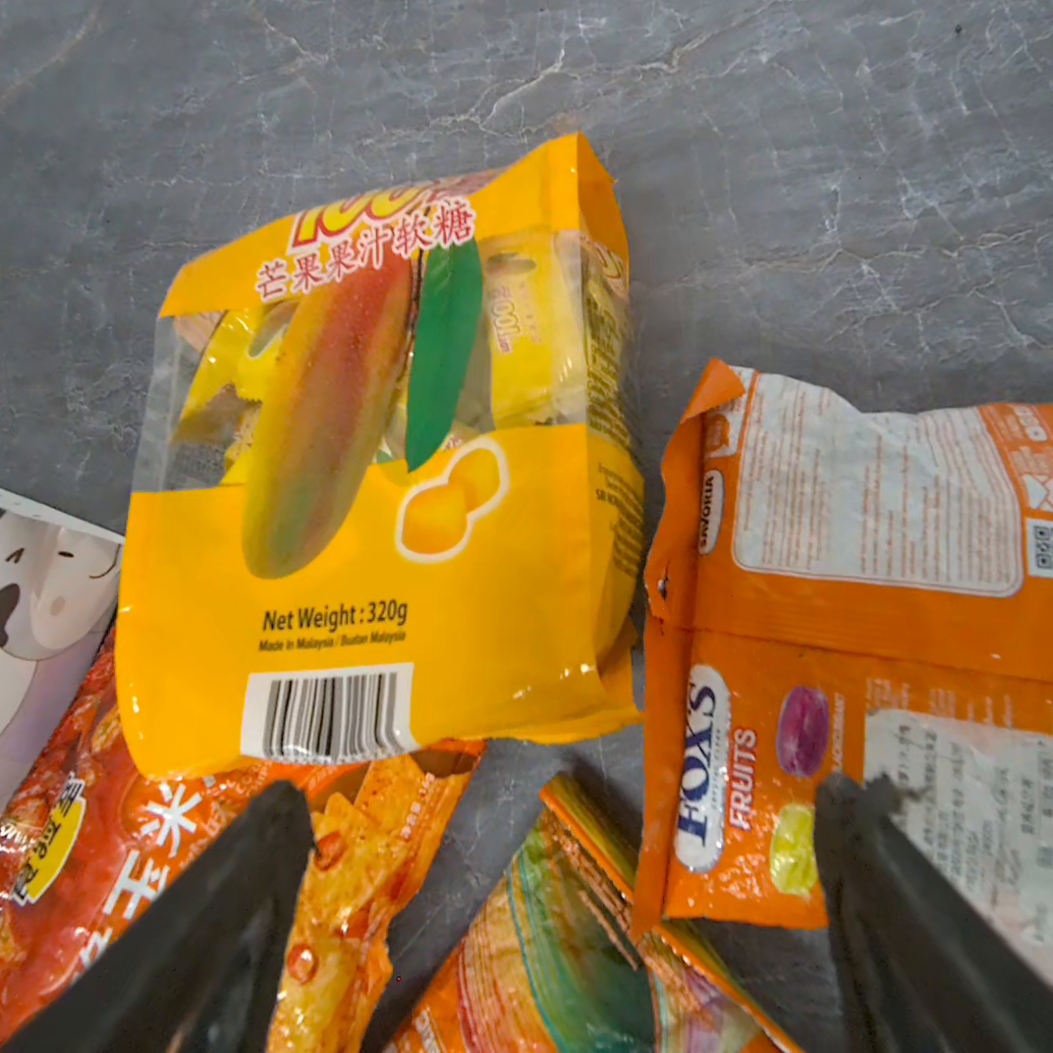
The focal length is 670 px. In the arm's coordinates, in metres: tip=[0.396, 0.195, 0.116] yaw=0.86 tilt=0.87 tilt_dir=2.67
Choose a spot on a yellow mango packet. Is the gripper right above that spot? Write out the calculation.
Yellow mango packet: pixel (380, 509)
Going straight down, the gripper lands at: (646, 768)
Gap right in the image ≈ -0.053 m
Gap up in the image ≈ 0.057 m
Image right, in the arm's axes = (cos(yaw), sin(yaw)) = (cos(0.86), sin(0.86)) = (0.652, 0.758)
Image up, in the arm's axes = (-sin(yaw), cos(yaw)) = (-0.758, 0.652)
Move = gap right × image right + gap up × image up = -0.053 × (0.652, 0.758) + 0.057 × (-0.758, 0.652) = (-0.078, -0.003) m
New position = tip + move = (0.396, 0.195) + (-0.078, -0.003) = (0.318, 0.192) m
Distance to move = √((-0.078)² + (-0.003)²) = 0.078 m
Lined up (within 0.02 m)? 0.078 ≥ 0.02, so no
